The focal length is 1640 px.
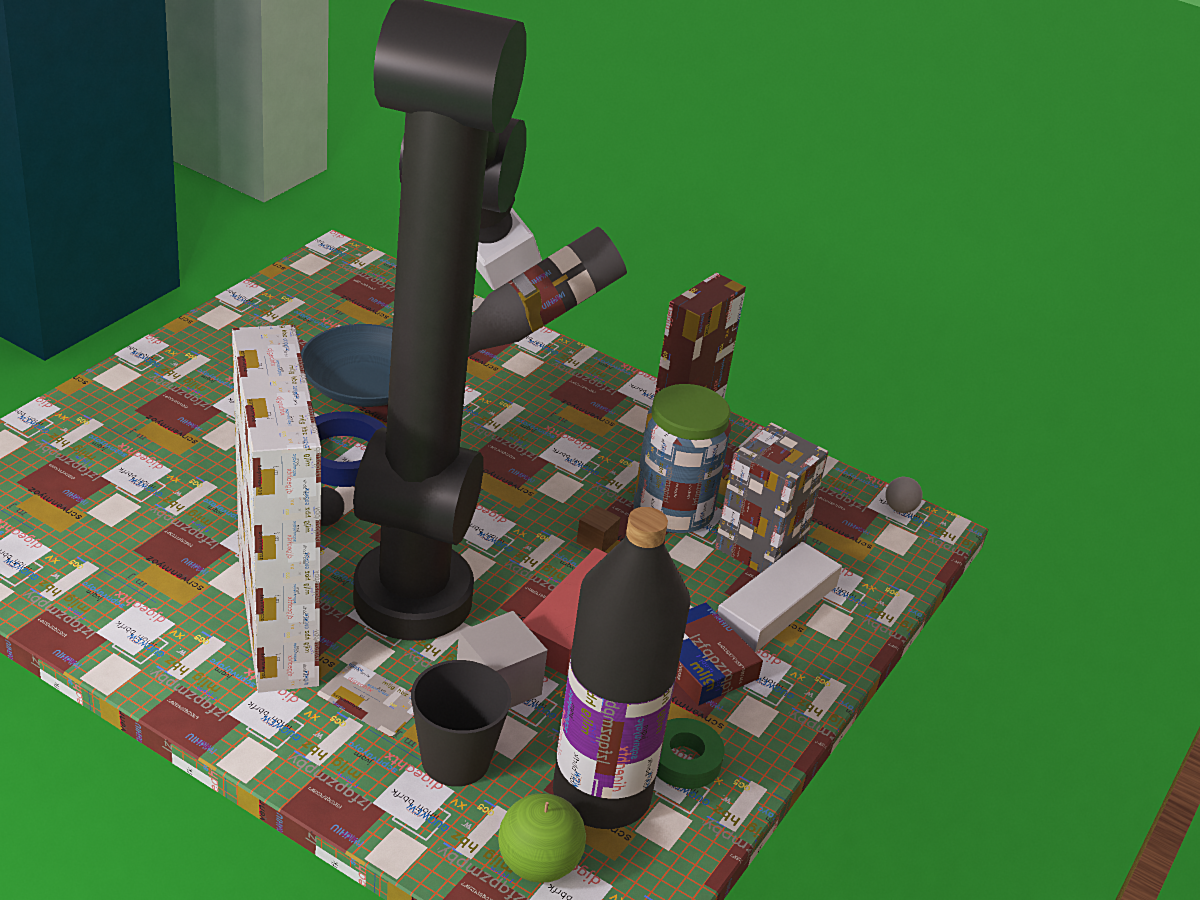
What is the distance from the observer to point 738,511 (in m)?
1.666

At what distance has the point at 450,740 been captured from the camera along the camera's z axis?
136.8 cm

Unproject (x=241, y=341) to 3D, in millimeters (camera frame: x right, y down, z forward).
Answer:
(-313, -95, 1428)

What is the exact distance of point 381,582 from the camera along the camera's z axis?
156.0cm

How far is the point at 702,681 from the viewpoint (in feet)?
4.976

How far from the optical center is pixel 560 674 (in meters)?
1.540

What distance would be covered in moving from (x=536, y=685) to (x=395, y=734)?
13.7 centimetres

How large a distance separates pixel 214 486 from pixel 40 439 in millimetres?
199

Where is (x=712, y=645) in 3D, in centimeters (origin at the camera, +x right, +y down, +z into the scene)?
(10.7, 18.6, 155.6)

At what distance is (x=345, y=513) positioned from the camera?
1.688 m

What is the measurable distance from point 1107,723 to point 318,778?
1.763 metres

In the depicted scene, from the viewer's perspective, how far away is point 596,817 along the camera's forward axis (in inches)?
54.82

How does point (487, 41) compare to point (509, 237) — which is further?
point (509, 237)

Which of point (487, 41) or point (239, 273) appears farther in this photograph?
point (239, 273)

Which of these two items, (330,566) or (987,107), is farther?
(987,107)

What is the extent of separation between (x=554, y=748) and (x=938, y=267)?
270.7 cm

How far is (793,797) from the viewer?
1.468 metres

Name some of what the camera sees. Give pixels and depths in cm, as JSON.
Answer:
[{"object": "box", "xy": [278, 505], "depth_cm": 135.1}, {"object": "block", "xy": [507, 654], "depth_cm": 147.2}]
